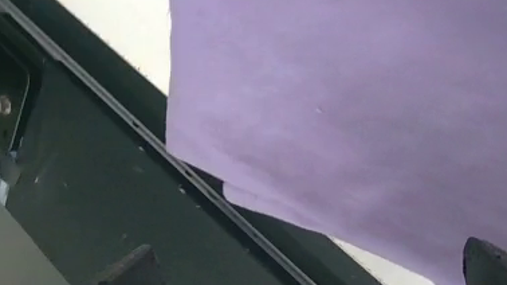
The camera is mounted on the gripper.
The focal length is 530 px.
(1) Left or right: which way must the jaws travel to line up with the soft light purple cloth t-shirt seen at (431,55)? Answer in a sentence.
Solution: Compared with the jaws, the soft light purple cloth t-shirt seen at (431,55) is off to the right.
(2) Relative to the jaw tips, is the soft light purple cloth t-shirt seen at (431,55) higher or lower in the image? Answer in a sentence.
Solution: The soft light purple cloth t-shirt seen at (431,55) is higher in the image.
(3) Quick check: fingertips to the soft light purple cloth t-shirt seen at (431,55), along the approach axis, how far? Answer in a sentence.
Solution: Along the tool axis, the soft light purple cloth t-shirt seen at (431,55) sits beyond the tool tip by 110 millimetres.
